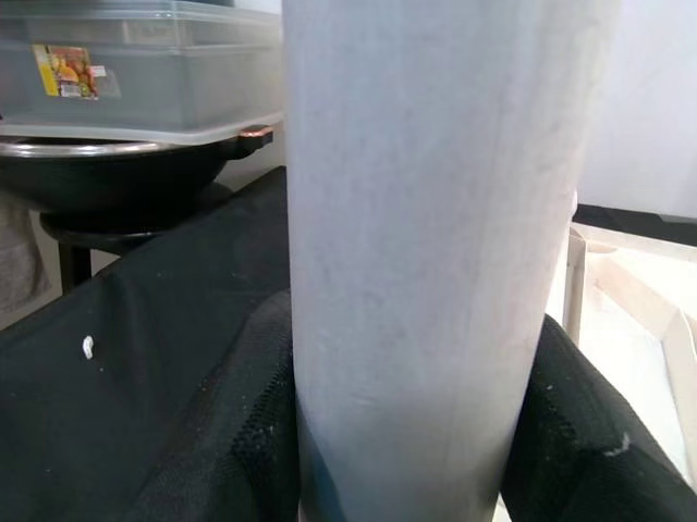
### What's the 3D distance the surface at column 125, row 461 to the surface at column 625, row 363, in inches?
12.1 in

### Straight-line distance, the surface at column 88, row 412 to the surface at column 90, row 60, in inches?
17.6 in

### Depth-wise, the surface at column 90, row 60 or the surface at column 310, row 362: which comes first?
the surface at column 310, row 362

